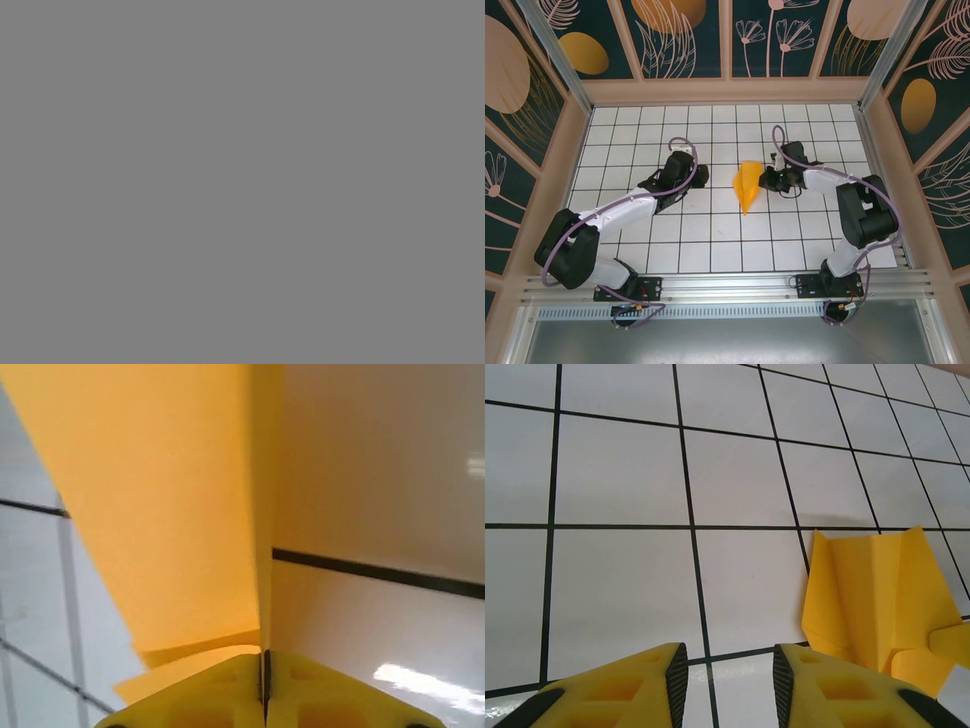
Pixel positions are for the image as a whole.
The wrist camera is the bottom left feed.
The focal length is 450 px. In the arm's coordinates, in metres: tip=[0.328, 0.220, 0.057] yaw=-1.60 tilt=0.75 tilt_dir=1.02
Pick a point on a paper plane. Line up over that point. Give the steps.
Paper plane: pixel (155, 454)
Spot straight below the gripper: (360, 619)
Offset right in the image: about -0.025 m
Offset up in the image: about 0.047 m
Image right, in the arm's axes = (cos(yaw), sin(yaw)) = (cos(-1.60), sin(-1.60)) = (-0.029, -1.000)
Image up, in the arm's axes = (-sin(yaw), cos(yaw)) = (1.000, -0.029)
Move = offset right * image right + offset up * image up = -0.025 * (-0.029, -1.000) + 0.047 * (1.000, -0.029) = (0.048, 0.024) m
New position = tip + move = (0.328, 0.220) + (0.048, 0.024) = (0.376, 0.244) m
Length of the move = sqrt(0.048^2 + 0.024^2) = 0.054 m
Lined up already (within 0.02 m)? 0.054 >= 0.02, so no
